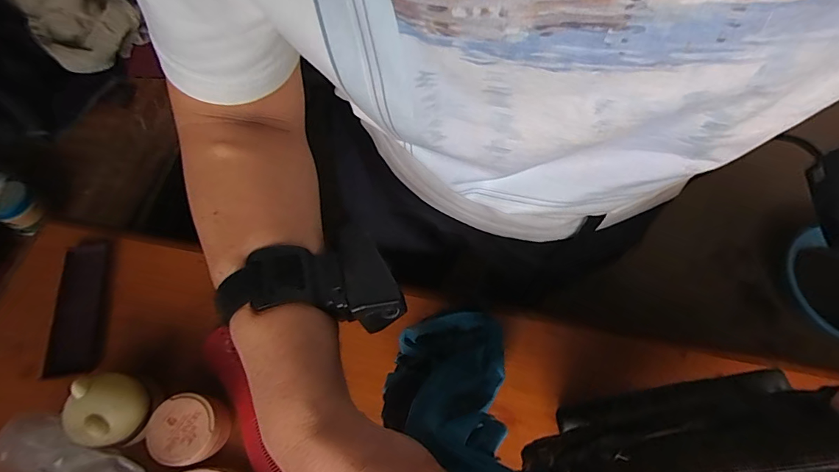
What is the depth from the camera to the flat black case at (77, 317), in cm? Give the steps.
Opposite edges: (97, 237), (70, 375)
Physical size across the line of sight: about 16.3 cm
Apparent size = sqrt((97 - 70)^2 + (375 - 237)^2) = 141 px
Focal length: about 420 px
Depth = focal length * physical size / apparent size = 420 * 16.3 / 141 = 48.6 cm
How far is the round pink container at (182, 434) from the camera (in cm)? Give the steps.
Opposite edges: (143, 430), (231, 429)
Physical size across the line of sight: about 8.6 cm
Apparent size = sqrt((231 - 143)^2 + (430 - 429)^2) = 88 px
Depth = focal length * physical size / apparent size = 420 * 8.6 / 88 = 41.0 cm
